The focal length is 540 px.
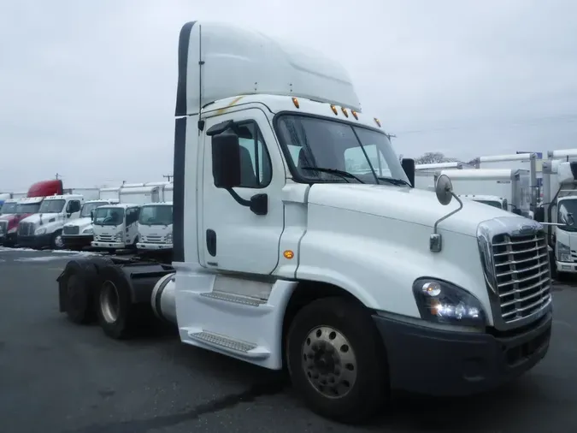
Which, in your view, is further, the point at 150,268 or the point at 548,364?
the point at 150,268

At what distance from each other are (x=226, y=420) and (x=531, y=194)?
15510 mm

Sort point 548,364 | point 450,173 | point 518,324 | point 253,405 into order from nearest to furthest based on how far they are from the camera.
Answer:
1. point 518,324
2. point 253,405
3. point 548,364
4. point 450,173

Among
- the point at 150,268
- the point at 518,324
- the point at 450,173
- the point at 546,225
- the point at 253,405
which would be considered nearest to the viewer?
the point at 518,324

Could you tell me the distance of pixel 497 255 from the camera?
3.93m

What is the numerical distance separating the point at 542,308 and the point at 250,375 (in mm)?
2912

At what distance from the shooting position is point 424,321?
381cm

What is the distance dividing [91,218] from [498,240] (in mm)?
23096

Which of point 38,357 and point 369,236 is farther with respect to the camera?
point 38,357

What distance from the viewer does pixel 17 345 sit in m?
6.98

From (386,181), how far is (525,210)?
13189 millimetres

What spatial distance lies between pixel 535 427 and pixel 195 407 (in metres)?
2.82

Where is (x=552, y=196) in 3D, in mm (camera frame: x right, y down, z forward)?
(6943, -528, 14227)

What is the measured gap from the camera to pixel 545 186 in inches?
573

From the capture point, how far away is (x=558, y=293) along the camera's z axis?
11.5 m

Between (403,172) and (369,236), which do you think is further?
(403,172)

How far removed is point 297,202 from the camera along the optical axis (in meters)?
4.64

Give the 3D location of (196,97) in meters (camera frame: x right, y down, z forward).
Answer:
(-0.95, -1.22, 5.57)

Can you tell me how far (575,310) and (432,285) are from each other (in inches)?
274

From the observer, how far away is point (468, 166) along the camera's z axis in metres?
21.7

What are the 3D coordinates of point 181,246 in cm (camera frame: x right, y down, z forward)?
(-112, 32, 567)

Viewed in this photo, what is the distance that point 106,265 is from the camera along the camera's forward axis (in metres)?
7.46

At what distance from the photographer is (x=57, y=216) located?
25641 millimetres
